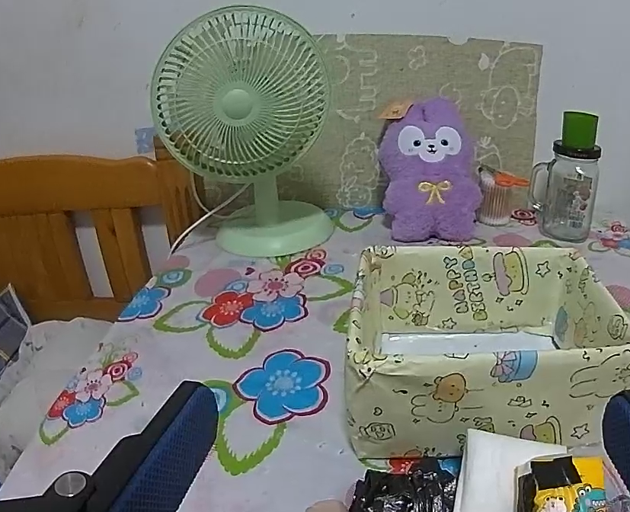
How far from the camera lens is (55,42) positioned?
28.03 inches

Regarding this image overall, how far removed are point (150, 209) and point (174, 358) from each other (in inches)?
17.83

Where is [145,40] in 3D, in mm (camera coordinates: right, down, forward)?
(-301, -356, 699)

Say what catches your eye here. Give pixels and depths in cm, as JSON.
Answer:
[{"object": "black plastic bag", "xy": [398, 497], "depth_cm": 25.4}, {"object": "green lid", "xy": [580, 130], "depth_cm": 55.2}, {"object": "yellow cartoon-print box", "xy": [491, 382], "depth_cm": 26.2}, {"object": "white tissue pack", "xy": [491, 481], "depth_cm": 23.6}, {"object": "purple plush", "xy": [430, 174], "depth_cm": 62.3}, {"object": "green desk fan", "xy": [243, 131], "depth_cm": 52.2}]

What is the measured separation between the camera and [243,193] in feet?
2.59

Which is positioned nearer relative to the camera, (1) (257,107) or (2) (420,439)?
(2) (420,439)

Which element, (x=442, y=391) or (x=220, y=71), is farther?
(x=220, y=71)

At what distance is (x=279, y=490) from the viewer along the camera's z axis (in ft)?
0.98

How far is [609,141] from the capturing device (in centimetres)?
67.1

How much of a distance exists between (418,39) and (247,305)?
1.537 feet

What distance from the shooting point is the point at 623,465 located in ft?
0.27

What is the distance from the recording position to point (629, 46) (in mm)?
594

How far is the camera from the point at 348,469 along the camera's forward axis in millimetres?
309

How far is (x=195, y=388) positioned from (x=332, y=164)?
26.75 inches

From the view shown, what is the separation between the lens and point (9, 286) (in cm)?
90.4

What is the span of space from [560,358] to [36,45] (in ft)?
3.13

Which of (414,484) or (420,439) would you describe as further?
(420,439)

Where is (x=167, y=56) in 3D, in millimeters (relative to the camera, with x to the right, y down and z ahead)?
(-179, -226, 492)
